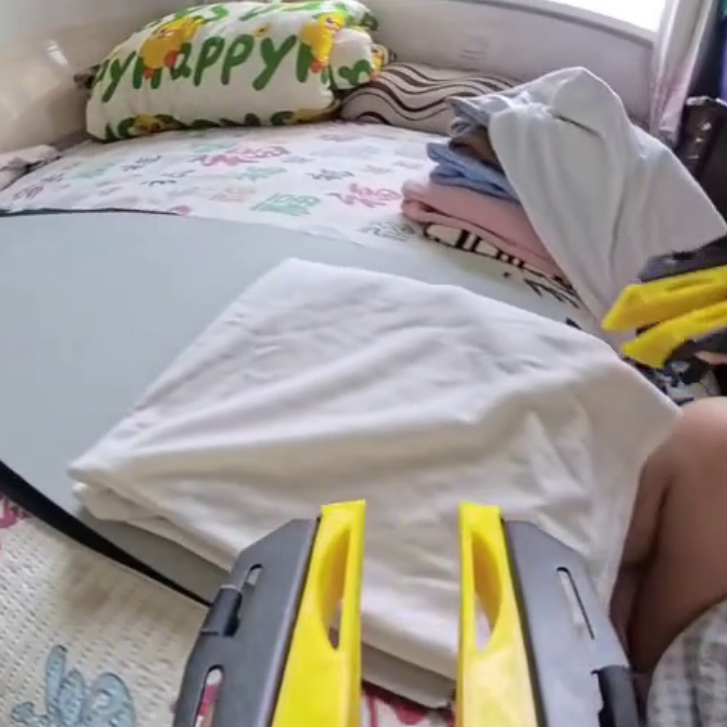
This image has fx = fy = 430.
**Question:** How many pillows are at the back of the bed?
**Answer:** Two pillows

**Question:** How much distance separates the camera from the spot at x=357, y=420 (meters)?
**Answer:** Roughly 0.274 m

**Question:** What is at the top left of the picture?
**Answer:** A pillow with green lettering

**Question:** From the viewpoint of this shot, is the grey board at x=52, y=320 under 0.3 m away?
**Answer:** No

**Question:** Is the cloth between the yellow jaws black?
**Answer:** No, it's white

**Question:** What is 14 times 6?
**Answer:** 14 times 6 is 84.

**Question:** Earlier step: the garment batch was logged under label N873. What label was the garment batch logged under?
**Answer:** The garment batch was logged under label N873.

